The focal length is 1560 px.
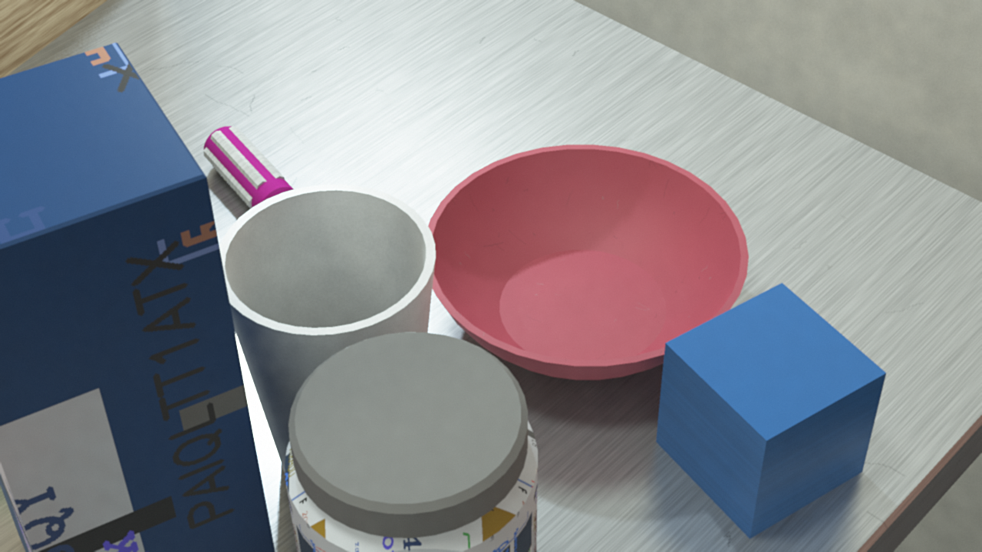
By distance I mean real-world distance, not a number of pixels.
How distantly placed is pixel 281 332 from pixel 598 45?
328 millimetres

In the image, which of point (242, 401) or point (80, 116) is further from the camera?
point (242, 401)

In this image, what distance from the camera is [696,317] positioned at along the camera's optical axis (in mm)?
609

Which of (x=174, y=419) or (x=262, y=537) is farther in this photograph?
(x=262, y=537)

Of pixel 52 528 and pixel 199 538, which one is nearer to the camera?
pixel 52 528

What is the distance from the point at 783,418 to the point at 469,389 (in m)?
0.121

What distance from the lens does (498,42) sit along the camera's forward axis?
76.7 cm

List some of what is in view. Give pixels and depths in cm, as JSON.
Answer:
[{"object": "jar", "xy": [412, 451], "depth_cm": 44.2}, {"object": "cube", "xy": [767, 408], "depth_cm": 52.3}]

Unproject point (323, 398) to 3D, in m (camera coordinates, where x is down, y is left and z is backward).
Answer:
(0.036, 0.049, -0.457)

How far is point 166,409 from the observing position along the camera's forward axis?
45.0 cm

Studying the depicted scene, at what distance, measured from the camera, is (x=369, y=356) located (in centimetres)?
46.9

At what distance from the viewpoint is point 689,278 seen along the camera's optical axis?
628 mm

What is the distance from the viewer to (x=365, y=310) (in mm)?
566

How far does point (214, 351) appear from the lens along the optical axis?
1.461 feet

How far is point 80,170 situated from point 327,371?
3.94 inches

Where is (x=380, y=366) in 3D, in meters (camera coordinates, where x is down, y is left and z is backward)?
(0.027, 0.033, -0.466)

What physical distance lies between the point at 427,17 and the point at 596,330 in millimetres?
236

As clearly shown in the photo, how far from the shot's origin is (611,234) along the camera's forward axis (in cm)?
65.2
